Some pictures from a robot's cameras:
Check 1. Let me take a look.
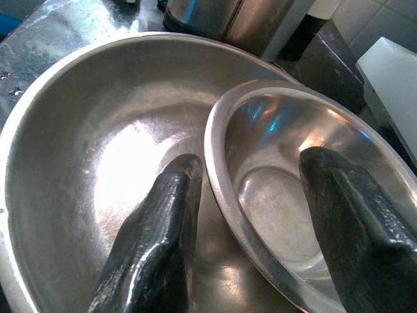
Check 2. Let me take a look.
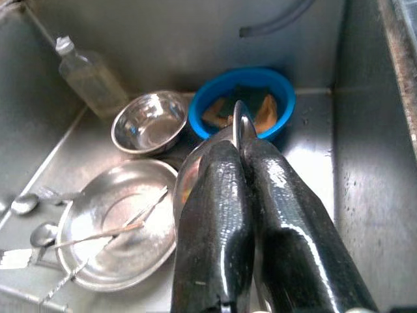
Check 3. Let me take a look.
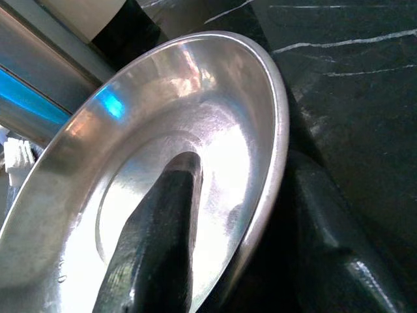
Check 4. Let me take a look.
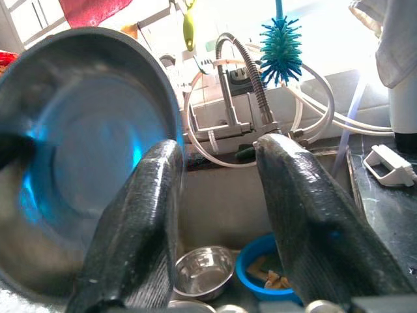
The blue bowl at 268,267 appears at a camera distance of 0.523 m.
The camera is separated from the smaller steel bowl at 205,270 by 0.575 m.
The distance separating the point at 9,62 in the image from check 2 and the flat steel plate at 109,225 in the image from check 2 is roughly 0.323 m.
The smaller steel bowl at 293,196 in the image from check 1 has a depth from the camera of 0.155 m.
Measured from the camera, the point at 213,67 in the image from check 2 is 0.432 m away.
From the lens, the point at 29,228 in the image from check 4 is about 0.183 m away.
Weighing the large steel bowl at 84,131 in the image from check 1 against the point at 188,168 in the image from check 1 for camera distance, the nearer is the point at 188,168 in the image from check 1.
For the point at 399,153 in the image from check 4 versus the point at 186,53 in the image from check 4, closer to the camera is the point at 399,153 in the image from check 4.
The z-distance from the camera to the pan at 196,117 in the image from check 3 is 0.164 m.
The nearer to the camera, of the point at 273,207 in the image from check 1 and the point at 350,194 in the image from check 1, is the point at 350,194 in the image from check 1.
